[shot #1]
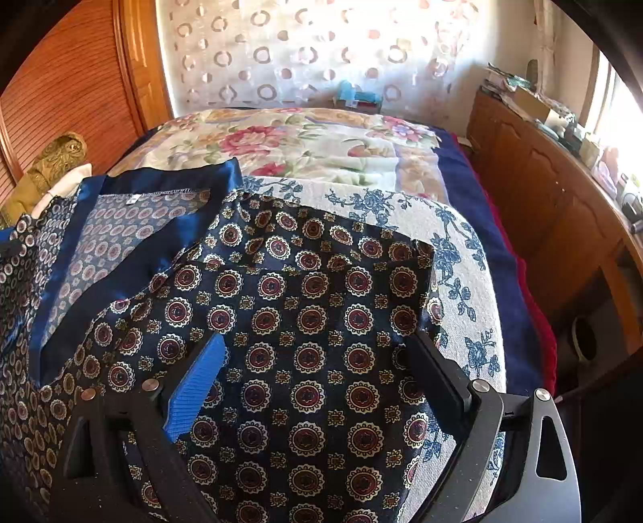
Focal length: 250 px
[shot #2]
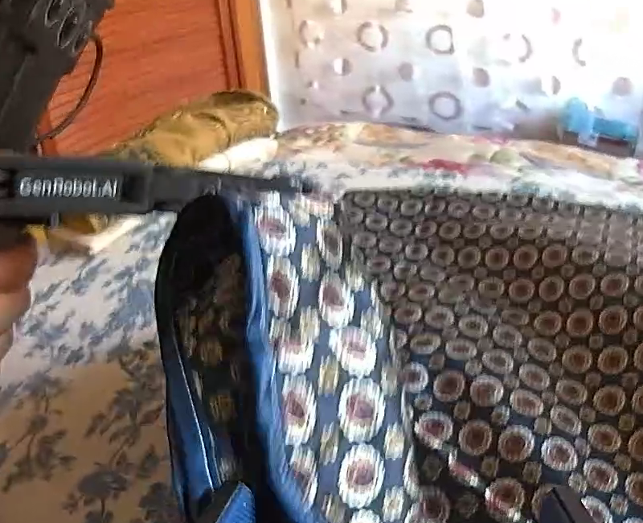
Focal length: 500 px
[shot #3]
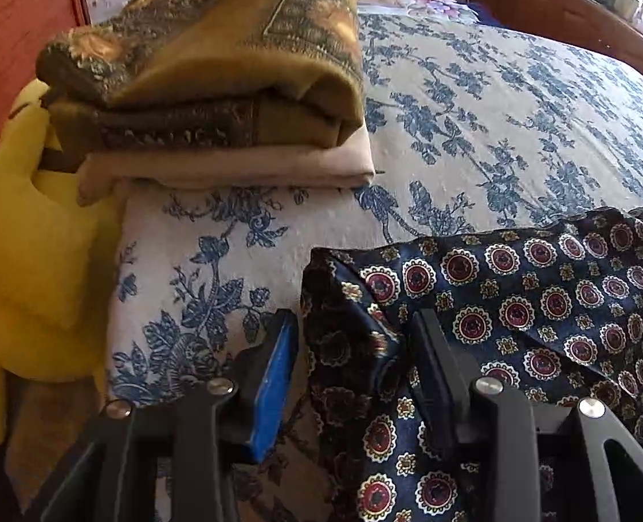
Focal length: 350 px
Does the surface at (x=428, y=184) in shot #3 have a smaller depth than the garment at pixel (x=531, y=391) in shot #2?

Yep

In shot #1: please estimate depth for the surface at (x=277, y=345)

Approx. 10.8 centimeters

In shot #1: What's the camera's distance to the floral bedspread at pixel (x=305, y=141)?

Approx. 82.8 centimeters

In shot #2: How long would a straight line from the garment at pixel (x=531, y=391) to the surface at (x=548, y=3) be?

Approx. 201.8 centimeters

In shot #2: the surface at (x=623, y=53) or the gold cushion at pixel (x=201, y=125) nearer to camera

The gold cushion at pixel (x=201, y=125)

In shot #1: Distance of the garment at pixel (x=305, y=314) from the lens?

Approx. 11.9 centimeters

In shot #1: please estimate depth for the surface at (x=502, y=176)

Approx. 106.0 centimeters

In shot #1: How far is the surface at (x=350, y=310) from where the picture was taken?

Approx. 11.8 centimeters

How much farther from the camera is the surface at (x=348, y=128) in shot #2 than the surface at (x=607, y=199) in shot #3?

145.4 centimeters

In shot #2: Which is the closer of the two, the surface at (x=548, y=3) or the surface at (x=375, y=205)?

The surface at (x=375, y=205)

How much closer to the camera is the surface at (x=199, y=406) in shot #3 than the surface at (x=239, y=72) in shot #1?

128.1 centimeters

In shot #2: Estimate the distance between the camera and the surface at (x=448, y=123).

Approx. 213.1 centimeters

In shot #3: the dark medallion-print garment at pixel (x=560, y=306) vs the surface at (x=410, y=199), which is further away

The surface at (x=410, y=199)

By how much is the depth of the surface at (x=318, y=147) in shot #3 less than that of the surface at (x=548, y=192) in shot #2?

94.6 centimeters

